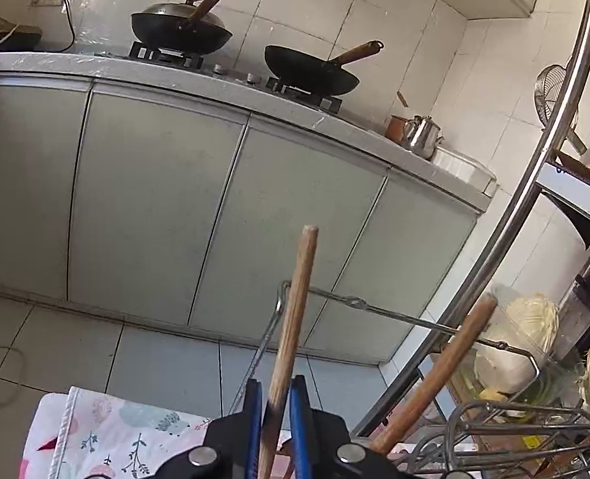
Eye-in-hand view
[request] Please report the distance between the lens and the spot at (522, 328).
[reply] Approx. 44.7 centimetres.
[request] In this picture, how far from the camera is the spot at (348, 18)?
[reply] Approx. 121.1 centimetres.
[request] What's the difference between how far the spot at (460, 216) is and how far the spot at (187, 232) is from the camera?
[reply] Approx. 13.8 centimetres.
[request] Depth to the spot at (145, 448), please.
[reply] Approx. 24.6 centimetres.
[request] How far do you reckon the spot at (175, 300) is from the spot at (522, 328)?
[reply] Approx. 89.8 centimetres.
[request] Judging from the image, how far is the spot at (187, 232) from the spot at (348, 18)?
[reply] Approx. 107.1 centimetres.
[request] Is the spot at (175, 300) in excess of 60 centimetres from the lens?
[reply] Yes.
